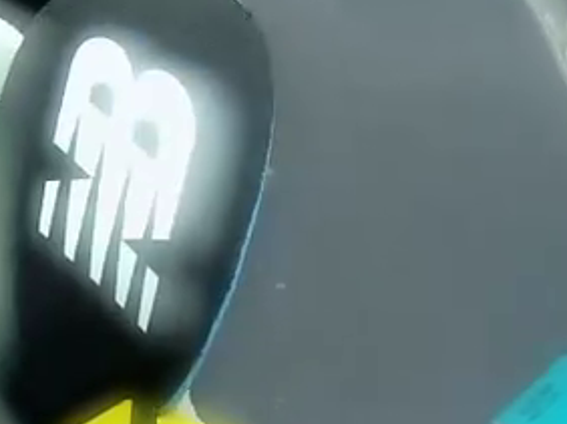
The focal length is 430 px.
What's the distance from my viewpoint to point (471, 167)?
around 30.3 centimeters
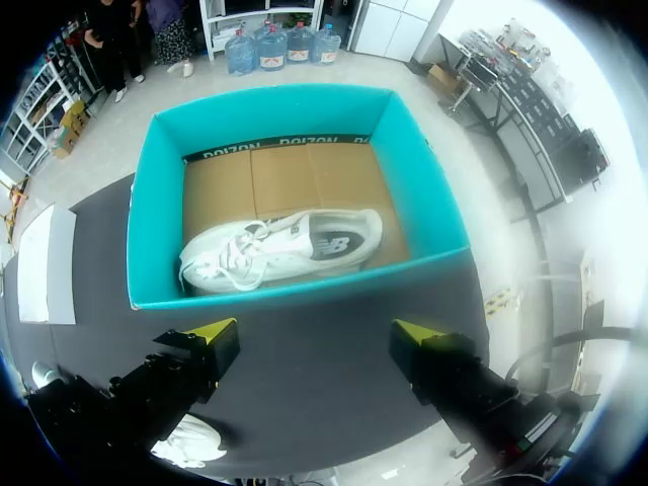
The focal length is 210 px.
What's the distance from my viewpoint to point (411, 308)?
around 35.1 centimeters
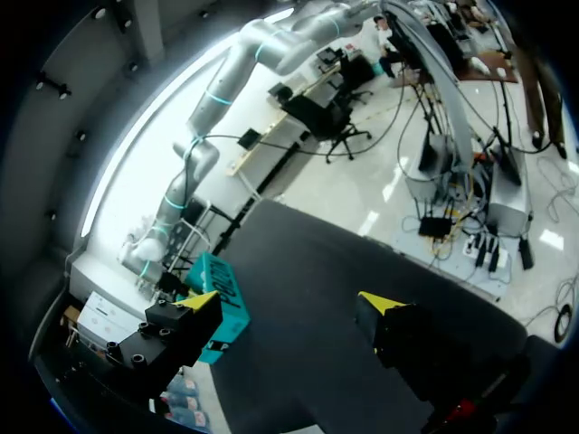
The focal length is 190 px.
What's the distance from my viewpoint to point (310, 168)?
around 263.3 centimeters
